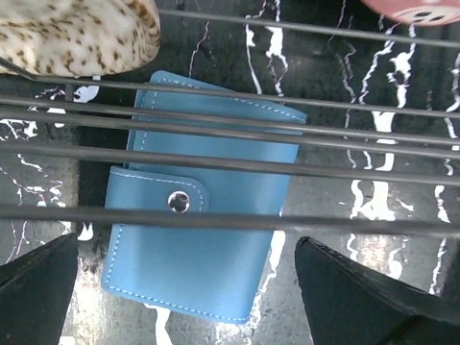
Prompt: If this photo were flipped vertically, which side would the speckled shell near x=60, y=18 be on, right or left?
Response: Left.

Prompt: Suppose the blue wallet near x=201, y=273 is dragged straight away from the speckled shell near x=60, y=18. Which way does it move in the camera's view, right or left?
Response: Right.

Prompt: Going from the top of the image toward the bottom, which do you get to later: the speckled shell near x=60, y=18 or the blue wallet near x=201, y=273?
Response: The blue wallet.

